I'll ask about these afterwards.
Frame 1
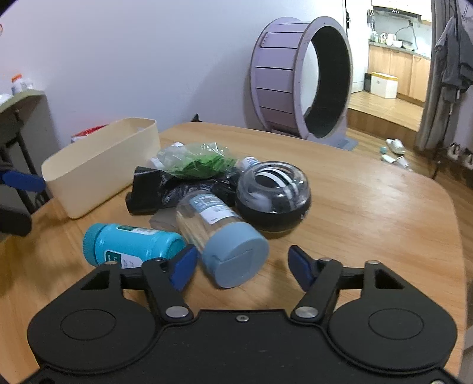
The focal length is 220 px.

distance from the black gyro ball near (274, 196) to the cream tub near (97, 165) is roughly 23 cm
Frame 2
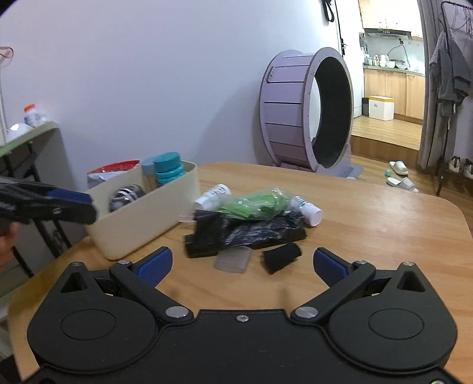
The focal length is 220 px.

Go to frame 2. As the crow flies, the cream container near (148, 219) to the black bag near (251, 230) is 14 cm.
